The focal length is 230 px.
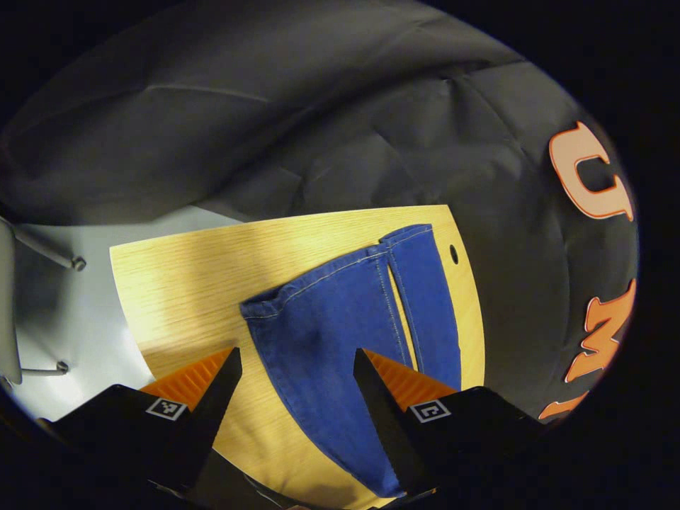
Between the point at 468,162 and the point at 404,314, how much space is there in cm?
56.5

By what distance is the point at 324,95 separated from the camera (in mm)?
394

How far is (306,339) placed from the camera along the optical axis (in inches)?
6.72

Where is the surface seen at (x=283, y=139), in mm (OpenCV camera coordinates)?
(-146, -379, 558)

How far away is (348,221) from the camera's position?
262 millimetres

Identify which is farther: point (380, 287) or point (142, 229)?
point (142, 229)

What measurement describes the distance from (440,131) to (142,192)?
3.006 feet

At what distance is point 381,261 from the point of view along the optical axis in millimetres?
271

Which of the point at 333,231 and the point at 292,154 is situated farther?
the point at 292,154

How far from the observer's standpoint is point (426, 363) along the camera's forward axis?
306 millimetres

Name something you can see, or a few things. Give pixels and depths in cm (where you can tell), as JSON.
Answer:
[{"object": "grey floor", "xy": [80, 319]}, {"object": "cuffs", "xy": [335, 273], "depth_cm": 21.3}]

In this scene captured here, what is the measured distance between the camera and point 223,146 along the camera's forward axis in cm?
46.2

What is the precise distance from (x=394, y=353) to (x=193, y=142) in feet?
1.956

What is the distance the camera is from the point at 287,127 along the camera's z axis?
503 mm

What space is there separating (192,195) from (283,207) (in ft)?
1.282

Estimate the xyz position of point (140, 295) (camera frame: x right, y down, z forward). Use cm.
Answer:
(-12.0, 2.9, 9.7)

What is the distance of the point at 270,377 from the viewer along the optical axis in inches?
5.56

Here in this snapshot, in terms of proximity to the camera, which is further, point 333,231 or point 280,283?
point 333,231
